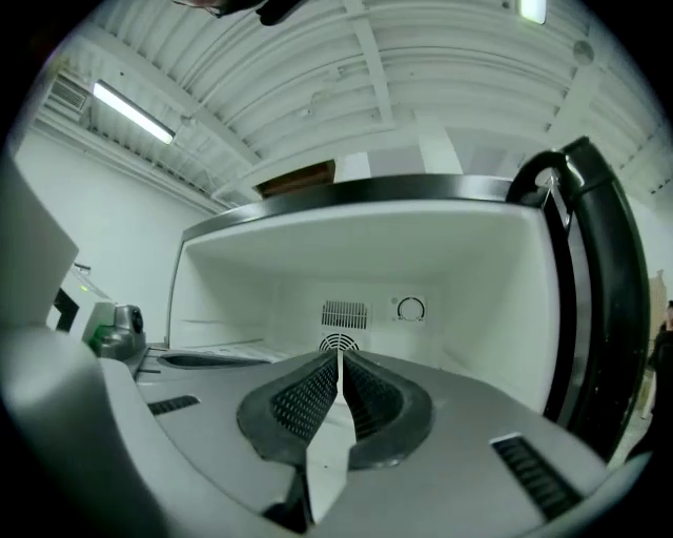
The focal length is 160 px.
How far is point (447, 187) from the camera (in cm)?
8.6
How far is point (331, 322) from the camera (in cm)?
34.6
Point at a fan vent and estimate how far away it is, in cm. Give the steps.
Pixel: (339, 316)
Opposite edges: (322, 313), (367, 316)
Span in the image = sqrt((367 - 322)**2 + (316 - 313)**2) = 45 px
True span ~ 10.2 cm
Depth = focal length * true span / span in the image = 160 * 10.2 / 45 = 36.3 cm
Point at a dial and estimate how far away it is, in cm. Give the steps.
Pixel: (410, 310)
Opposite edges: (396, 308), (425, 308)
Span in the image = 425 - 396 = 29 px
True span ~ 5.8 cm
Depth = focal length * true span / span in the image = 160 * 5.8 / 29 = 32.0 cm
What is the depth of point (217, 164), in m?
2.052
